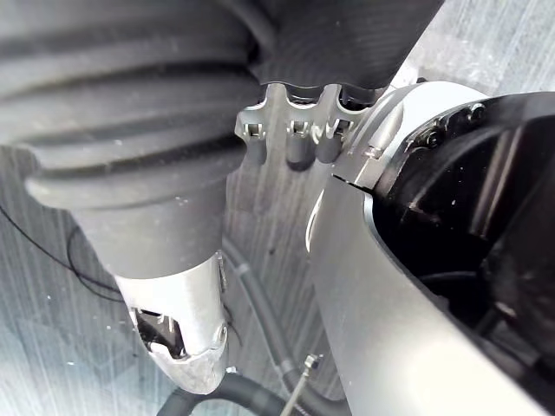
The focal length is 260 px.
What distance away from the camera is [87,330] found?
897 mm

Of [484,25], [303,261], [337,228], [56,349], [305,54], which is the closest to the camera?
[305,54]

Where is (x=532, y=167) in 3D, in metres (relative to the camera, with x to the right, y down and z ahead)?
(0.121, -0.024, 0.119)

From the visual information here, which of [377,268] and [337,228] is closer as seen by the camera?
[377,268]

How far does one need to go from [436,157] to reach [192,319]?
14.1cm

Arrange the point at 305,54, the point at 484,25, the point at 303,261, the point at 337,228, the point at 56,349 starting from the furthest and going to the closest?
1. the point at 56,349
2. the point at 303,261
3. the point at 484,25
4. the point at 337,228
5. the point at 305,54

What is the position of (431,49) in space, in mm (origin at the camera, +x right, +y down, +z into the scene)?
(295, -310, 478)

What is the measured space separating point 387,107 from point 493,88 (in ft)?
1.688

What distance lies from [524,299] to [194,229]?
12.8 cm

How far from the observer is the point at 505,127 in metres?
0.127

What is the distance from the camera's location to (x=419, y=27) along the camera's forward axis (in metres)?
0.070

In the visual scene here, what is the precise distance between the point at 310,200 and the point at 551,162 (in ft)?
1.677

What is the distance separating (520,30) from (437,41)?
0.144 m

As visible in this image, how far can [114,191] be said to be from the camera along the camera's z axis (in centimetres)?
4.8

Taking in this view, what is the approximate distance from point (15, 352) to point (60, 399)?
0.286m

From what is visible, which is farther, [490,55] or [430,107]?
[490,55]

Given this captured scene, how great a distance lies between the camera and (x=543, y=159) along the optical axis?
11.5 cm

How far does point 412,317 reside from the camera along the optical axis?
0.074 m

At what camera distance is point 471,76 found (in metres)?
0.487

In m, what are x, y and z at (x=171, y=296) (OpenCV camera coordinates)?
(-0.026, 0.020, 0.068)

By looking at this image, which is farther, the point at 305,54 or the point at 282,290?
the point at 282,290

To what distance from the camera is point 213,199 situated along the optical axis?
6.2cm

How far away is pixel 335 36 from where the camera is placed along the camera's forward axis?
0.069 m
